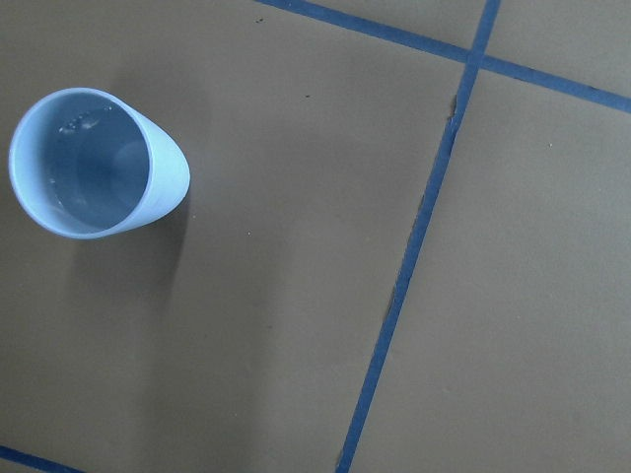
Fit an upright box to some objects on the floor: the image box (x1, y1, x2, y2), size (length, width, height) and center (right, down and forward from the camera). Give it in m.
light blue cup: [9, 88, 189, 239]; [0.078, 0.075, 0.103]; [-0.122, -0.042, 0.291] m

